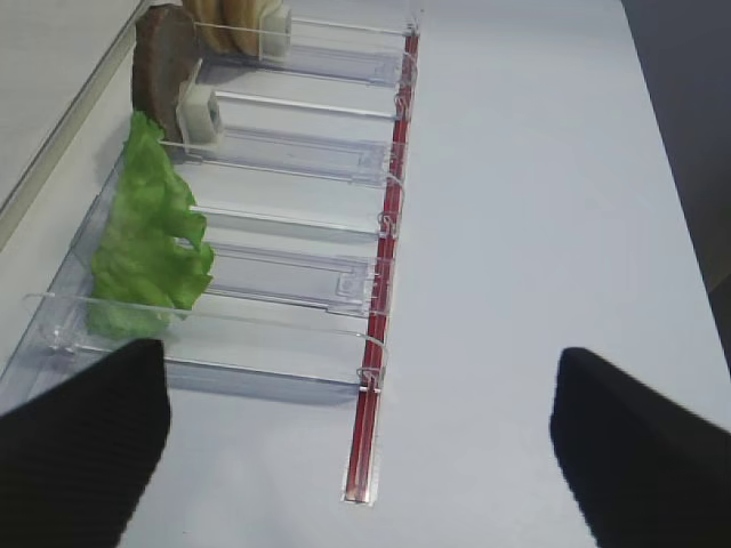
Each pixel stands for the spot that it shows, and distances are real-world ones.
distance the spot at [264, 272] to the spot at [577, 152]: 253 mm
camera-to-spot at [407, 290] distance: 339 mm
more distant: the spot at [674, 191] or the spot at [368, 416]: the spot at [674, 191]
the spot at [577, 152] vs the spot at [264, 272] closest: the spot at [264, 272]
viewer distance to the spot at [272, 62]: 469 mm
the spot at [221, 272] camera distance: 337 mm
